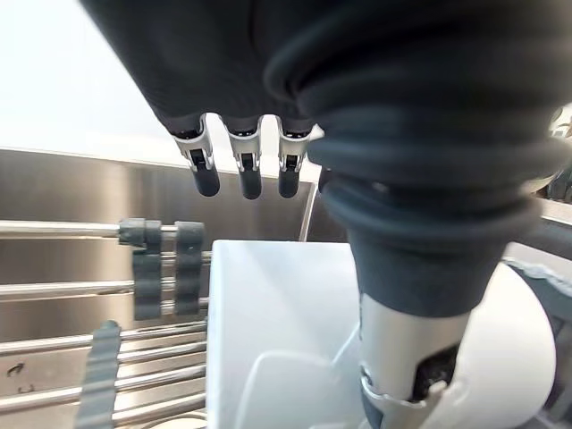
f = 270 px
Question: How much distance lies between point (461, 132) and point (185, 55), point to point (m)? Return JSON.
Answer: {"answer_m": 0.062}

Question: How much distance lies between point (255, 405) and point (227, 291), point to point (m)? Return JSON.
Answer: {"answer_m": 0.037}

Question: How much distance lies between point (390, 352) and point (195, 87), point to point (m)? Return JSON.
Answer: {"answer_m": 0.088}

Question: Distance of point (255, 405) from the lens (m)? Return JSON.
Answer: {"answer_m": 0.083}

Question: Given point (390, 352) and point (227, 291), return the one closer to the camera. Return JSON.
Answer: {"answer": "point (390, 352)"}

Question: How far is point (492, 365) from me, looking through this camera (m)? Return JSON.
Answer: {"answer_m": 0.117}

